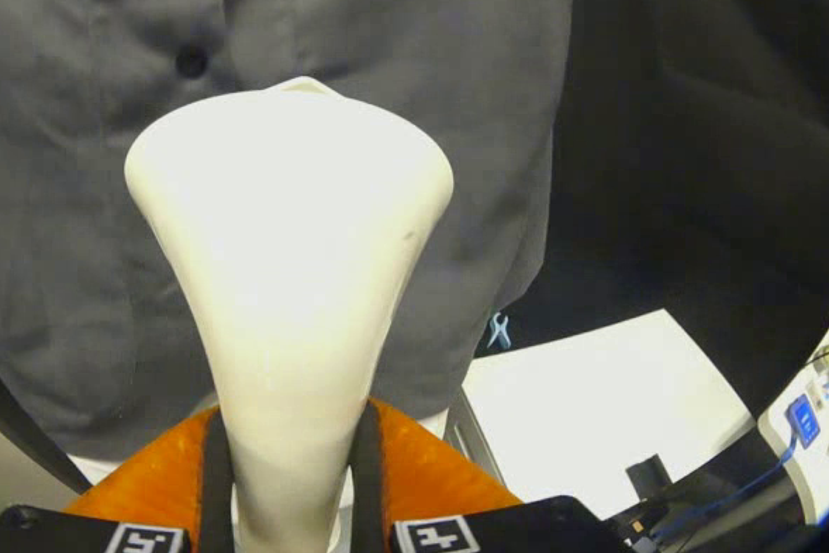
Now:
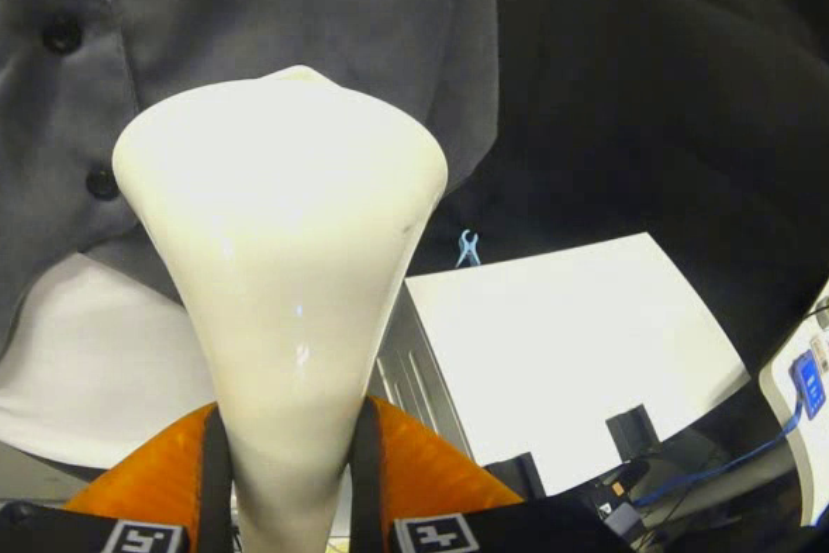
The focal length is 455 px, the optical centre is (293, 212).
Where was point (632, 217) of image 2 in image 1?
[651, 295]
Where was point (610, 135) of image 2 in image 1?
[632, 219]
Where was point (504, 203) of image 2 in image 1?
[534, 284]
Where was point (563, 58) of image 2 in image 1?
[591, 149]
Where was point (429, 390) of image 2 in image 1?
[473, 453]
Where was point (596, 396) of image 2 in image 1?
[616, 447]
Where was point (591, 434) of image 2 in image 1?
[616, 485]
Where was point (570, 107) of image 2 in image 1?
[597, 195]
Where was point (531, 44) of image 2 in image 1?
[562, 137]
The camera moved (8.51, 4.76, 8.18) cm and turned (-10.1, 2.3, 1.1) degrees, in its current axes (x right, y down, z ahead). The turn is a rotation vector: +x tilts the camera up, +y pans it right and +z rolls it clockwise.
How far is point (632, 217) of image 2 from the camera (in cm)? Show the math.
Same point in image 1: (651, 295)
Lens distortion: too large to triangulate
Depth by eye ≈ 91.0 cm
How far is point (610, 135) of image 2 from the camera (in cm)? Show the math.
Same point in image 1: (632, 219)
Lens distortion: too large to triangulate
Depth by eye ≈ 86.3 cm
